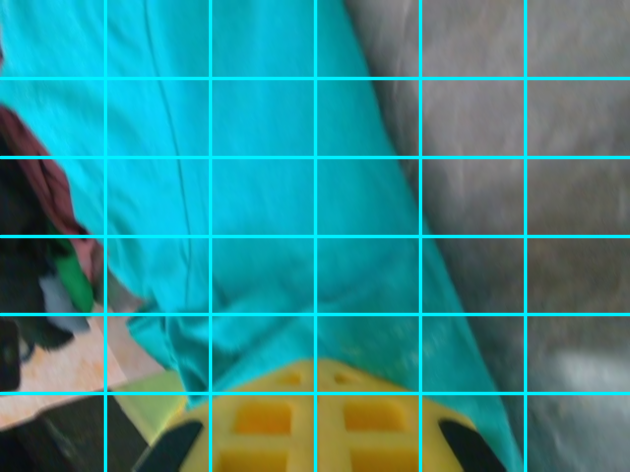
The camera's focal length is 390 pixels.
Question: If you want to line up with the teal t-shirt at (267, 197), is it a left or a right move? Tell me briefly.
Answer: Hmm, left.

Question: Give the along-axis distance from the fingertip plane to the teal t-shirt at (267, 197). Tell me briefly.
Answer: The teal t-shirt at (267, 197): 34 mm.

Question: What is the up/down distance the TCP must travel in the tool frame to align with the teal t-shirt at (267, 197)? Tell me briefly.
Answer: 34 mm up in the wrist view.

